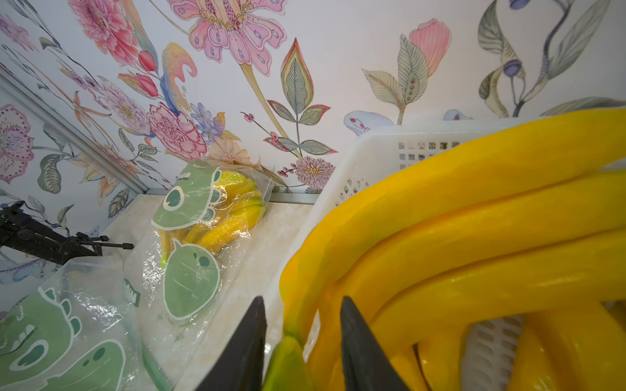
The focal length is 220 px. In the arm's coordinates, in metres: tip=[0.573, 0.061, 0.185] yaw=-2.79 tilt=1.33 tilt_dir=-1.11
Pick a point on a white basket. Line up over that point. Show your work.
White basket: pixel (372, 149)
Spot straight below the gripper: (378, 385)
Gap right in the image ≈ 0.055 m, after correcting for the viewing angle (in raw pixels, the point is left of the landing spot)
Gap up in the image ≈ 0.188 m
Image right, in the arm's axes = (cos(yaw), sin(yaw)) = (cos(-2.79), sin(-2.79)) = (-0.939, -0.344)
Image up, in the arm's axes = (-sin(yaw), cos(yaw)) = (0.344, -0.939)
Move = gap right × image right + gap up × image up = 0.055 × (-0.939, -0.344) + 0.188 × (0.344, -0.939) = (0.013, -0.195) m
Target = tip + move = (0.573, 0.061) + (0.013, -0.195) = (0.586, -0.134) m
Distance to move = √(0.013² + (-0.195)²) = 0.195 m
Already lined up (within 0.02 m)? 0.195 ≥ 0.02, so no
